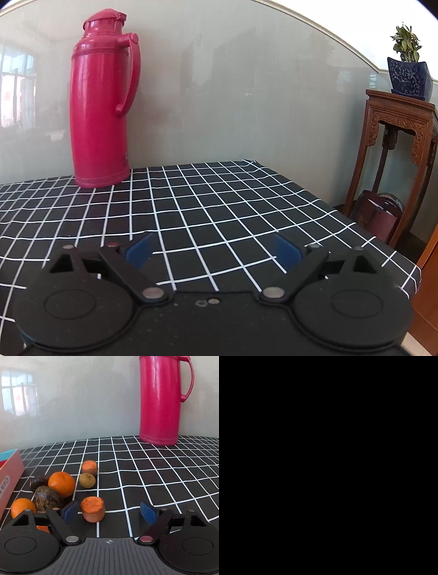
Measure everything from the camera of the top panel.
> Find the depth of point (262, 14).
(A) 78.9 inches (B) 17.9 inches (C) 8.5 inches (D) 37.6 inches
(B)
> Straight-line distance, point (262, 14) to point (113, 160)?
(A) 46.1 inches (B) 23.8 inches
(B)
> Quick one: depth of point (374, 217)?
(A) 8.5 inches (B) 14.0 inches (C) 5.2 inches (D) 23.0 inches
(D)
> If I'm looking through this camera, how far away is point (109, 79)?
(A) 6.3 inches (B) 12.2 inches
(B)
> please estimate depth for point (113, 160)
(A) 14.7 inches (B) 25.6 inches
(A)
